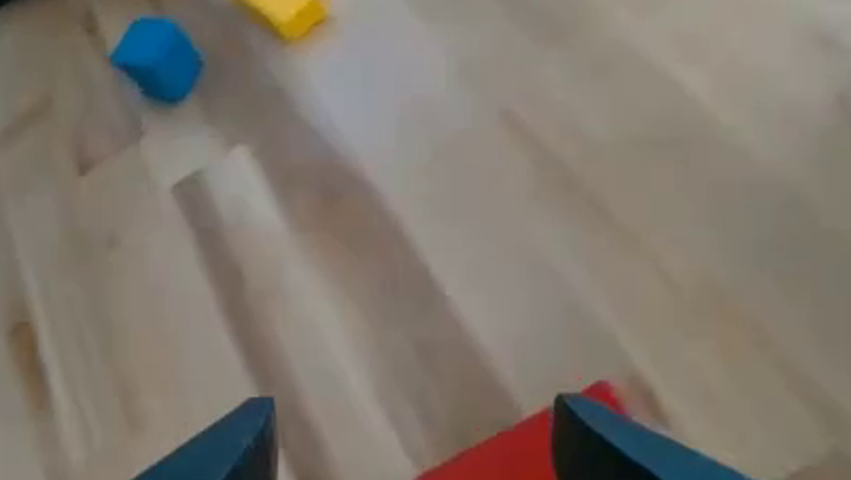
Along the viewing direction, how far away is the blue cube seen at (158, 58)?
a) 0.616 m b) 0.201 m c) 0.115 m d) 0.352 m
Answer: d)
What's the grasp width for the blue cube seen at (158, 58)?
a) 0.087 m b) 0.022 m c) 0.044 m d) 0.171 m
Answer: c)
